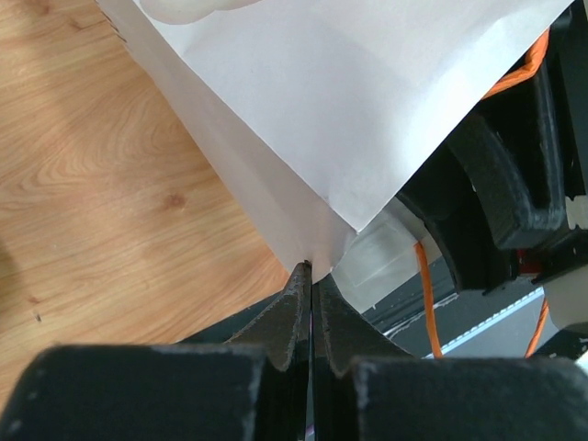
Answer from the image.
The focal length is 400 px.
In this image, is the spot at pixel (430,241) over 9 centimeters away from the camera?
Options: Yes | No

Yes

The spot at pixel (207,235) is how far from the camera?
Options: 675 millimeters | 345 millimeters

345 millimeters

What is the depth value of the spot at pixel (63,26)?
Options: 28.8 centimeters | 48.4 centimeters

28.8 centimeters

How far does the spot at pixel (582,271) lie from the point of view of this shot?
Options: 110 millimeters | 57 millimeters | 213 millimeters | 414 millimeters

110 millimeters

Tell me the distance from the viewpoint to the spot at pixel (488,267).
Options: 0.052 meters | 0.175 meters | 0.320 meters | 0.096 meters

0.175 meters

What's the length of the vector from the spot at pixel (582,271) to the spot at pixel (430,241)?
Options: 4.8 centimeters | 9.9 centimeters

9.9 centimeters

